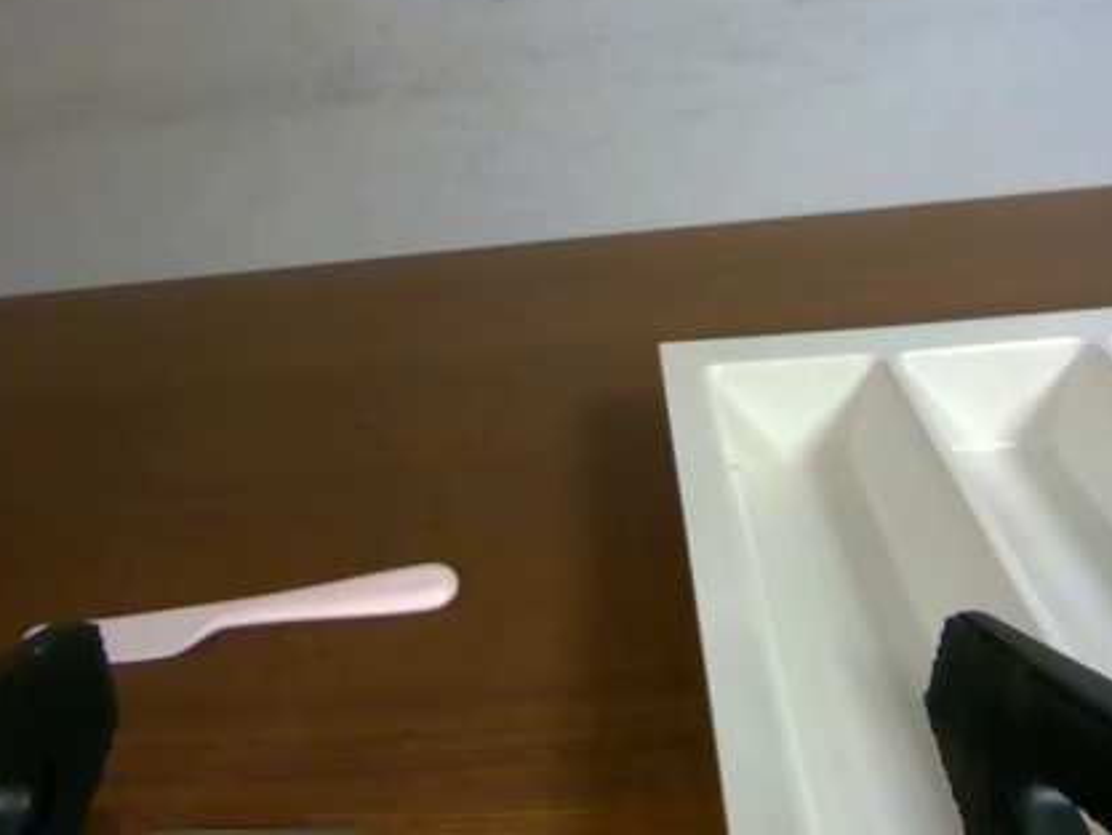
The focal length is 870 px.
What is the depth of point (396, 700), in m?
0.291
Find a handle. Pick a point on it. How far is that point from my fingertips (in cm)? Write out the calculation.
Where the fingertips would meet: pixel (520, 663), depth ≈ 9.5 cm
Handle: pixel (404, 590), depth ≈ 33.2 cm
Ahead = object depth - fingertip depth = 33.2 - 9.5 = 23.7 cm
Right of the fingertips ≈ -4.7 cm
Down from the fingertips ≈ 5.6 cm
Total distance = sqrt(ahead^2 + right^2 + down^2) = sqrt(23.7^2 + (-4.7)^2 + 5.6^2) = 24.8 cm
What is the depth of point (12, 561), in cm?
37.6
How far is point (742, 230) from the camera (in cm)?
58.5
